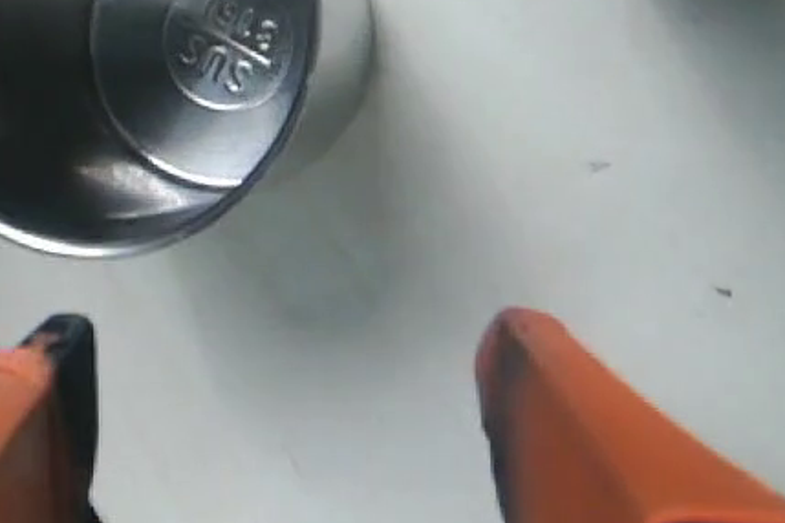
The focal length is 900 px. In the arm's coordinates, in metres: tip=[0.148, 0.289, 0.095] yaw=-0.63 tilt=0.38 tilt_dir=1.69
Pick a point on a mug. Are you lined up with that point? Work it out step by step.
Mug: at (118, 13)
Where the gripper would land: (403, 243)
Offset right in the picture ≈ -0.067 m
Offset up in the picture ≈ 0.054 m
Picture right, in the arm's axes = (cos(yaw), sin(yaw)) = (cos(-0.63), sin(-0.63)) = (0.808, -0.589)
Picture up, in the arm's axes = (-sin(yaw), cos(yaw)) = (0.589, 0.808)
Move = offset right * picture right + offset up * picture up = -0.067 * (0.808, -0.589) + 0.054 * (0.589, 0.808) = (-0.022, 0.083) m
New position = tip + move = (0.148, 0.289) + (-0.022, 0.083) = (0.126, 0.372) m
Distance to move = sqrt((-0.022)^2 + 0.083^2) = 0.086 m
Lined up (within 0.02 m)? 0.086 >= 0.02, so no
